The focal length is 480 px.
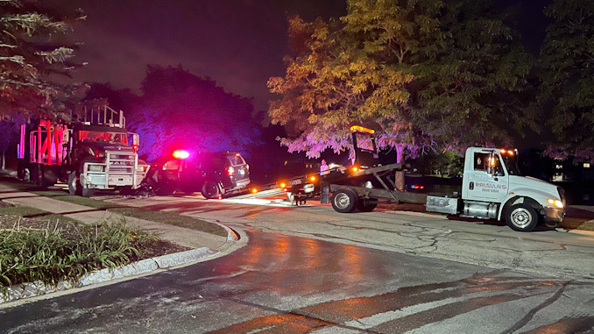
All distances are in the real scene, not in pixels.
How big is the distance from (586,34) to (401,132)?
8.08 metres

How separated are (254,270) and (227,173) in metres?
11.8

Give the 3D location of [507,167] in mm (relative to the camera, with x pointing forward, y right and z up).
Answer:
(13508, 5955, 0)

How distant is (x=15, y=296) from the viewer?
18.6ft

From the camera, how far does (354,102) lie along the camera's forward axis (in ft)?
63.8

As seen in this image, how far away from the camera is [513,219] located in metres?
13.0

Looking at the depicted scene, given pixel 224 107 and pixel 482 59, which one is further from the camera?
pixel 224 107

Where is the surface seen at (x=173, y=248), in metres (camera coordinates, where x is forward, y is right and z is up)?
(8.48, -2.20, -1.44)

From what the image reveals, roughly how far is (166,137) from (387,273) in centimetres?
2845

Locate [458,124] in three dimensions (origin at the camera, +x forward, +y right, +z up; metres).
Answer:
(16.86, 5.70, 1.51)

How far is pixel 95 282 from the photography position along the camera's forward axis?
655cm

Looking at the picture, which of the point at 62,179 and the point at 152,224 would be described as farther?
the point at 62,179

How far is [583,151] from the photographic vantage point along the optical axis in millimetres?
20422

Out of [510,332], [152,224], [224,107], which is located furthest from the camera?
[224,107]

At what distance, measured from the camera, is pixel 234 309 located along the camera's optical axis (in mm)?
5492

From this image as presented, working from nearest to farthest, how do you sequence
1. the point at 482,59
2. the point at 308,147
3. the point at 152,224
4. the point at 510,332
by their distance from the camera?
the point at 510,332
the point at 152,224
the point at 482,59
the point at 308,147

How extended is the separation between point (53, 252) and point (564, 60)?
1872 cm

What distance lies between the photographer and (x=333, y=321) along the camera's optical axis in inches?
203

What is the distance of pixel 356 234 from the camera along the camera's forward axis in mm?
11453

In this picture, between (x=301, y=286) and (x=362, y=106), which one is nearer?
(x=301, y=286)

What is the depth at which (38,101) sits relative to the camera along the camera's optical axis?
538 inches

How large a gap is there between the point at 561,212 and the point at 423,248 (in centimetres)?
511

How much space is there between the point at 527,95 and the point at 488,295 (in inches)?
591
